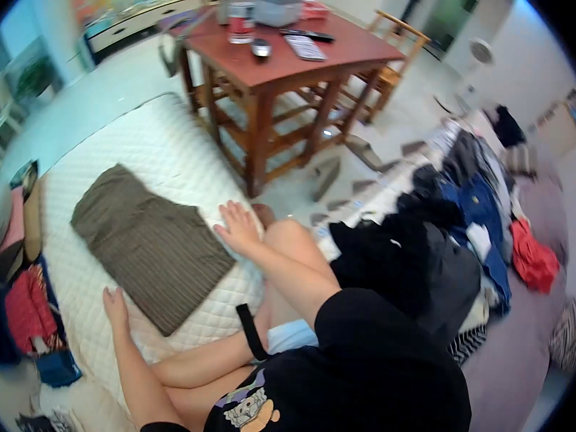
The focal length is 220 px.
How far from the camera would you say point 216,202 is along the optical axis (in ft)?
1.841

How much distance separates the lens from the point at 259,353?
45.9 cm

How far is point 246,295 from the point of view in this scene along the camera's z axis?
0.508m

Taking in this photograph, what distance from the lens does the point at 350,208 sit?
658 mm

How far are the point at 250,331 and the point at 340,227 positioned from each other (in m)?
0.366

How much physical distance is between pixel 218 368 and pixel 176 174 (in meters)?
0.515

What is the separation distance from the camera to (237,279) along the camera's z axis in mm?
508

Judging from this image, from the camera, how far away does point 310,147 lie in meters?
0.979

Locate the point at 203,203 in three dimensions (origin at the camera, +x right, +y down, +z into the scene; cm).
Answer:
(-21.9, -3.3, 54.7)

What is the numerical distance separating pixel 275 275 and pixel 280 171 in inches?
24.88

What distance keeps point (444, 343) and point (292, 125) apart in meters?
1.242

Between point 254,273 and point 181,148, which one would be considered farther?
point 181,148

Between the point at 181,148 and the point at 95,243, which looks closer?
the point at 95,243

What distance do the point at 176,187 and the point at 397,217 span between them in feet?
2.061

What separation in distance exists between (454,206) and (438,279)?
1.017 ft

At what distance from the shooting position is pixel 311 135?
90.4 centimetres

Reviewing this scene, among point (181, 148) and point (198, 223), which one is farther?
point (181, 148)

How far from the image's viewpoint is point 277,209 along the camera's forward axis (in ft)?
3.487

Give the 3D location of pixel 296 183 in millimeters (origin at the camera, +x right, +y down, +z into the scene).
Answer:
(43, -158, 1063)

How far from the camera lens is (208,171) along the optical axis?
58.7 centimetres

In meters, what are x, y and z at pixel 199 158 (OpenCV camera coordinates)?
(-0.255, -0.169, 0.592)
